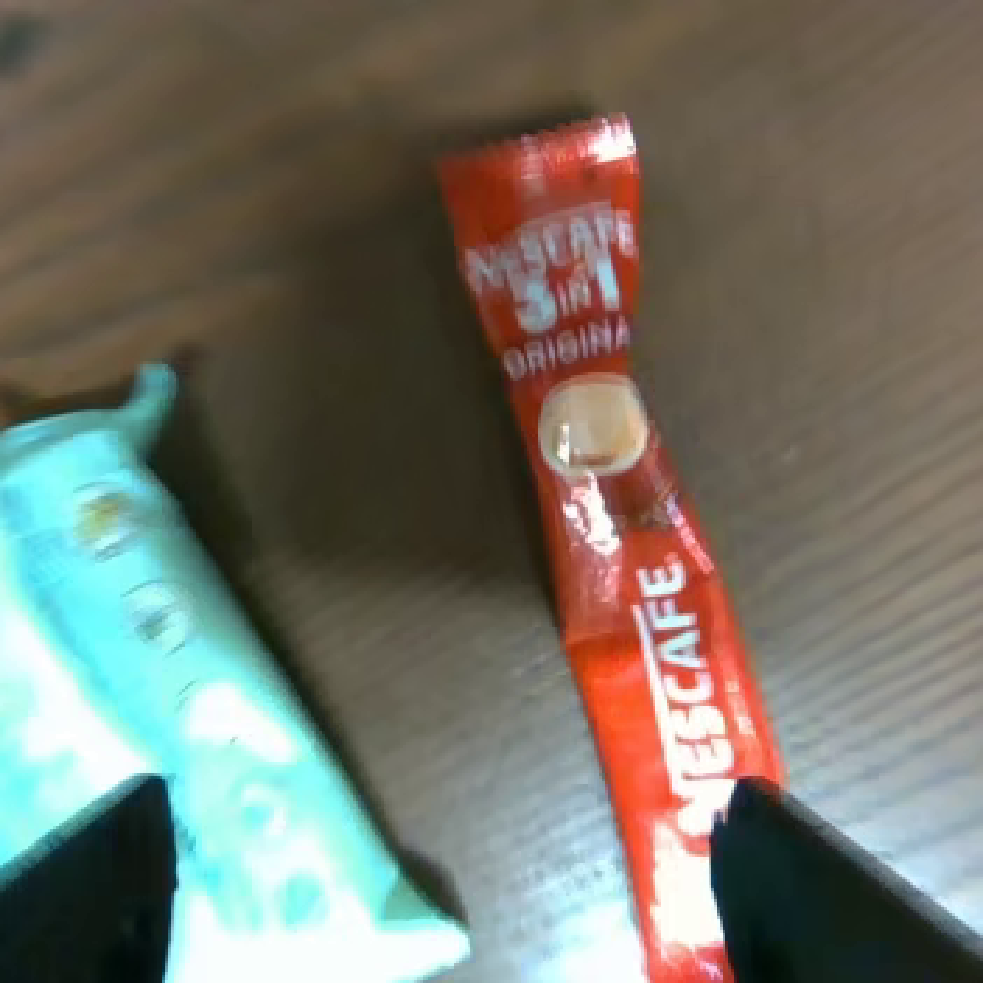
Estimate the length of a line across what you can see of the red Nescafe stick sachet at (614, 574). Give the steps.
Real span: about 2.8 cm
Endpoints: (552, 589), (710, 552)
Apparent span = sqrt((710 - 552)^2 + (589 - 552)^2) = 162 px
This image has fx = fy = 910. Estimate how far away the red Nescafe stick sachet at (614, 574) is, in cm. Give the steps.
Distance from the camera = focal length * real span / apparent span = 910 * 2.8 / 162 = 15.7 cm
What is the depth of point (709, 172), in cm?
16.6
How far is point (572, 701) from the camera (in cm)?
17.0
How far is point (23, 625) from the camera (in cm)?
16.0
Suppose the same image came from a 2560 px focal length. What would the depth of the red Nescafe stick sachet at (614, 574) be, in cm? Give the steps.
Distance from the camera = focal length * real span / apparent span = 2560 * 2.8 / 162 = 44.2 cm
